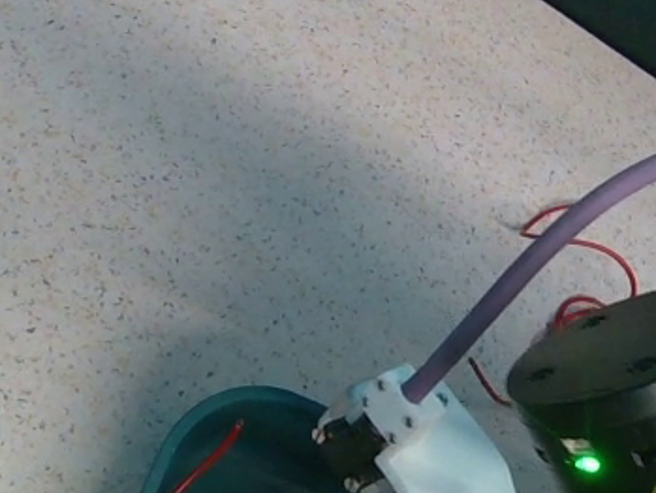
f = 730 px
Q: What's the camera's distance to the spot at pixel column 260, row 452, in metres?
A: Roughly 0.358 metres.
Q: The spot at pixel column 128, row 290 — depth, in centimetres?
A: Roughly 37.2 centimetres.
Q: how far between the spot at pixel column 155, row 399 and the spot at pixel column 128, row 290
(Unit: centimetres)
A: Roughly 5.8 centimetres.
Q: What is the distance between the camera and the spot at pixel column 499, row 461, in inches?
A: Roughly 9.7 inches.
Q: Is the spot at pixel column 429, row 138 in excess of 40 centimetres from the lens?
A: Yes.
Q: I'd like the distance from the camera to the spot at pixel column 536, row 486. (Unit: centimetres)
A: Roughly 44.2 centimetres.
